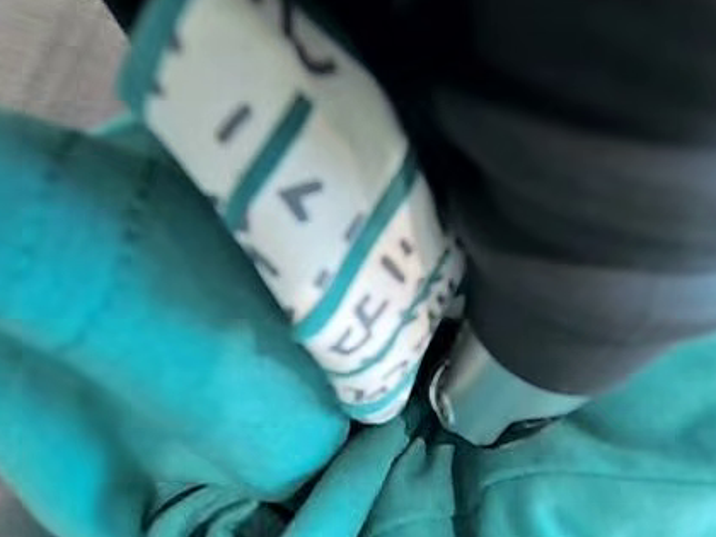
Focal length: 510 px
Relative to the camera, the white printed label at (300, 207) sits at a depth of 6.2 centimetres.
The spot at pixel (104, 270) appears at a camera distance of 7.3 centimetres.
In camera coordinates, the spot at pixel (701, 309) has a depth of 6.6 centimetres.
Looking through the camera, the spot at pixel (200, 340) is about 7.5 centimetres away.
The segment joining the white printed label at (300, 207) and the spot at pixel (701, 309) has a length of 5.3 centimetres.
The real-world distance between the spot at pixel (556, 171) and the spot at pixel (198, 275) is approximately 5.0 centimetres.
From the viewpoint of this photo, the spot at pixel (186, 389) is 7.5 centimetres away.
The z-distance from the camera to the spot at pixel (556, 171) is 5.8 centimetres.
